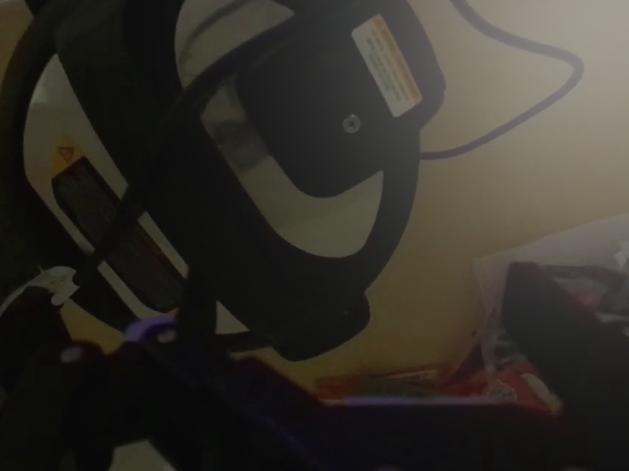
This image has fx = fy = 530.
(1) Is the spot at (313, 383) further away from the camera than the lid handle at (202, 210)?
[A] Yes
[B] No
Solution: A
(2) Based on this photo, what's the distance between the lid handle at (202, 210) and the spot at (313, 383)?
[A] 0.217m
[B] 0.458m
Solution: B
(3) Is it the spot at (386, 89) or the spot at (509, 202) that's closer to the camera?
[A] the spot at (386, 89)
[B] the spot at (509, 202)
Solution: A
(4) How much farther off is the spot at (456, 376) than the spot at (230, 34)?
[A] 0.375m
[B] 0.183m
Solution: A
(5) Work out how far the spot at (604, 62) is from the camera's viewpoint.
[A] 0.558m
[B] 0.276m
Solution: A
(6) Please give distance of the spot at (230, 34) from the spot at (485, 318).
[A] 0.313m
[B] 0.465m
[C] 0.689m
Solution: B
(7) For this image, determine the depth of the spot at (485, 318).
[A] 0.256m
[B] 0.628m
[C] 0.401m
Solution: B
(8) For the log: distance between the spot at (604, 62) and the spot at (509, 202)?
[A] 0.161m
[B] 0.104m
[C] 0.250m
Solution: A
